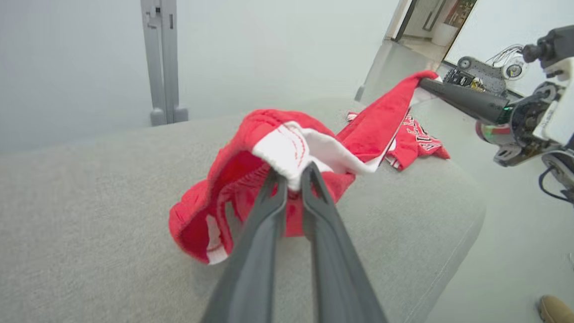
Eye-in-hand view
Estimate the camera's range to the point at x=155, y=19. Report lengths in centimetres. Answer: 57.4 centimetres.
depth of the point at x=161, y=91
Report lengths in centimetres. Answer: 69.7 centimetres.
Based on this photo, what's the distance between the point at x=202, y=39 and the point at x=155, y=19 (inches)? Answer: 5.2 inches.
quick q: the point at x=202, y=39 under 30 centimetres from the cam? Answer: No.
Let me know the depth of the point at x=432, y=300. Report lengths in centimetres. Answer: 35.0 centimetres.
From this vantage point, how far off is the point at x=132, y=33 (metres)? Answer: 0.565 metres.
